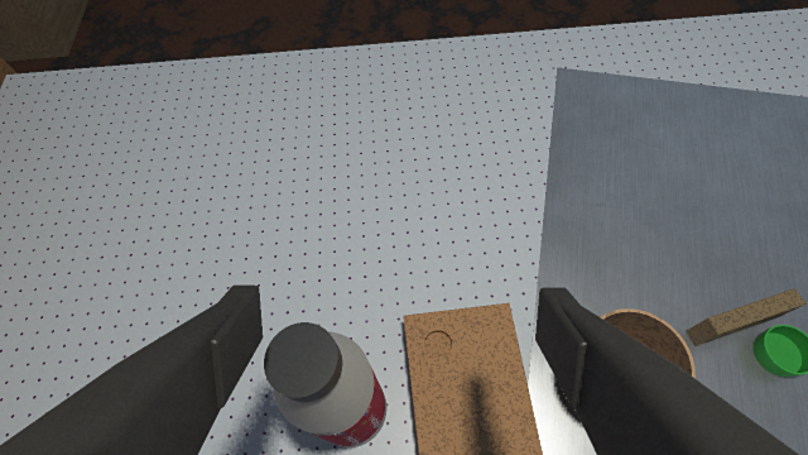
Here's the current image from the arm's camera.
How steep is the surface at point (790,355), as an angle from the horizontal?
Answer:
around 0°
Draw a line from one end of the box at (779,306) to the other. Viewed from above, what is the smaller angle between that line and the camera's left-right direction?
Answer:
around 18°
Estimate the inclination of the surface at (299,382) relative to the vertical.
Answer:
around 90°
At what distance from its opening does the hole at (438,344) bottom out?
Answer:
around 0.005 m
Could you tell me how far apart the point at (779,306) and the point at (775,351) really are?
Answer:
around 0.038 m
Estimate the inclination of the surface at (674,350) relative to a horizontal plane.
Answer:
around 89°
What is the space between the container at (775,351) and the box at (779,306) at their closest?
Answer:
around 0.005 m
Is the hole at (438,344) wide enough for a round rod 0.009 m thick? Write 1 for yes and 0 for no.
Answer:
1
